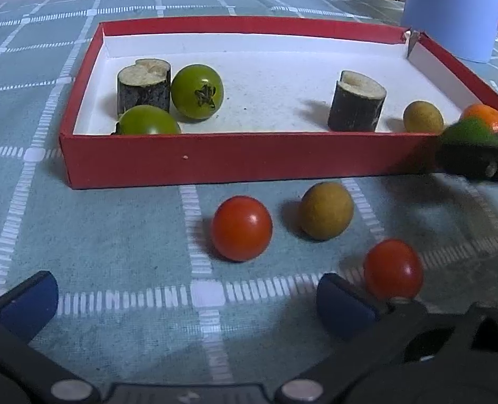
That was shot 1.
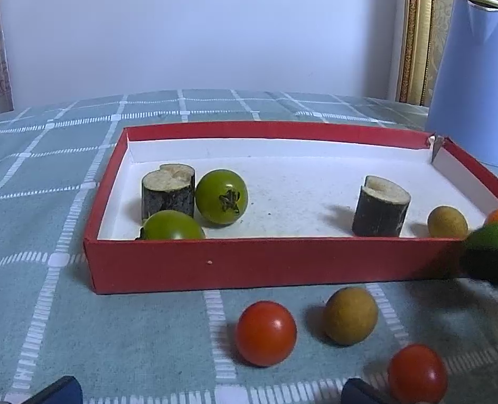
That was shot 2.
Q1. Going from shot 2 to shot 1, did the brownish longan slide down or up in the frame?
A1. Up.

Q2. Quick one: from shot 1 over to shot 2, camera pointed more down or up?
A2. Up.

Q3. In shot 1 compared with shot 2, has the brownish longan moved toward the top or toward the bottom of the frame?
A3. Toward the top.

